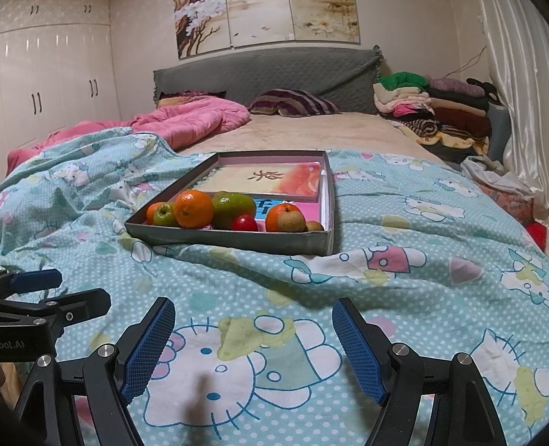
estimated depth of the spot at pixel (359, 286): 6 inches.
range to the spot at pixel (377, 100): 66 inches.
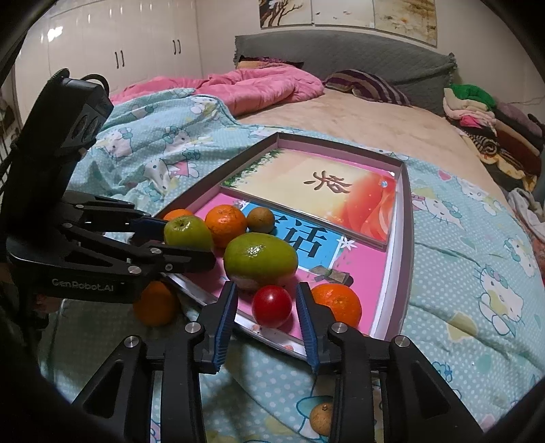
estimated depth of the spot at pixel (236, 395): 4 inches.
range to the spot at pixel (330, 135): 17 inches.
